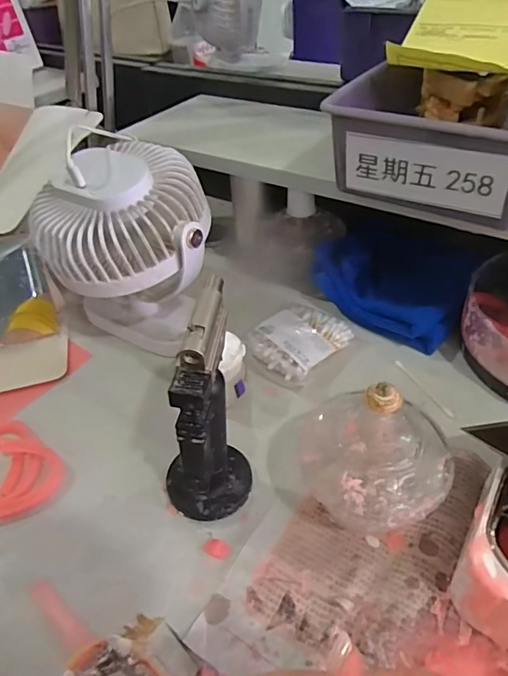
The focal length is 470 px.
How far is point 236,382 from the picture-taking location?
0.38 m

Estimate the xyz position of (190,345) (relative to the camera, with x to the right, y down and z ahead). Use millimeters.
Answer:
(-33, 4, 243)

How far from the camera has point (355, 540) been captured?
30.8cm

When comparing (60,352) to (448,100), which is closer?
(448,100)

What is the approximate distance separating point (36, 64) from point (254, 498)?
792 mm

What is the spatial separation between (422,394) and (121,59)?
575 millimetres

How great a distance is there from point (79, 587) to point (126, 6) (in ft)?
2.70

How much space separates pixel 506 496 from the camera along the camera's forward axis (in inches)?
10.78

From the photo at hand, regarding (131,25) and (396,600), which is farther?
(131,25)

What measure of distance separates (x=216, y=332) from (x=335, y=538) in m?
0.16

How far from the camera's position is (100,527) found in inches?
12.78

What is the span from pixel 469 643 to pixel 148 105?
708 mm

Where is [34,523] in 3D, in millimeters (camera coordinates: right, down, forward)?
(-154, 130, 329)

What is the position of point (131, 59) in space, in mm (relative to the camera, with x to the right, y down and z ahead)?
(-167, -378, 638)

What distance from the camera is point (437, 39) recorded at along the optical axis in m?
0.37

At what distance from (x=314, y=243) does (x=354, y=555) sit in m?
0.30

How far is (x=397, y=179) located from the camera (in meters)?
0.34

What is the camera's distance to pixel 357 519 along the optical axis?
26.9 centimetres

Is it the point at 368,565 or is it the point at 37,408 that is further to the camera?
the point at 37,408

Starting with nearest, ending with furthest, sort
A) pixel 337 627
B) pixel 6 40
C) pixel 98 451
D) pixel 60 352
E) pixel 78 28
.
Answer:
pixel 337 627 < pixel 98 451 < pixel 60 352 < pixel 78 28 < pixel 6 40

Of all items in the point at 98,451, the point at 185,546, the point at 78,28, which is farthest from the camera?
the point at 78,28

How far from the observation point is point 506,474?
279 millimetres

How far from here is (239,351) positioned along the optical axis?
14.84 inches
